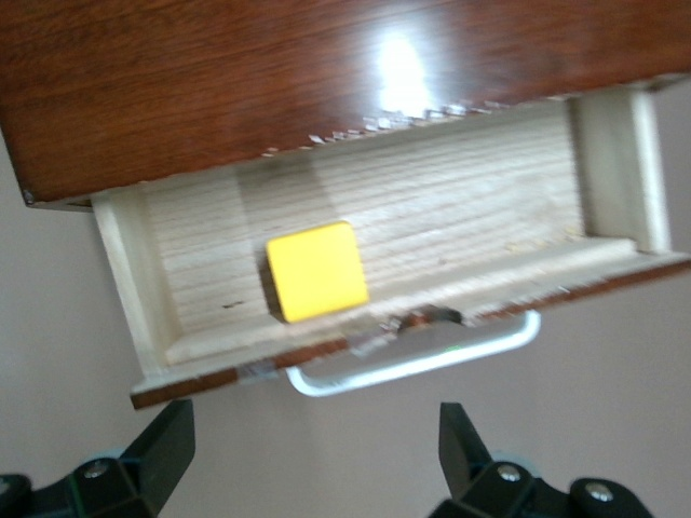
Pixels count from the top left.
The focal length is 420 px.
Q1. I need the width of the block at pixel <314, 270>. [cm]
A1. about 5.1 cm

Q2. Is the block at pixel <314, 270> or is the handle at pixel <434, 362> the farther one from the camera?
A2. the handle

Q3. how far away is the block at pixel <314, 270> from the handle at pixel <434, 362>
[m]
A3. about 0.105 m

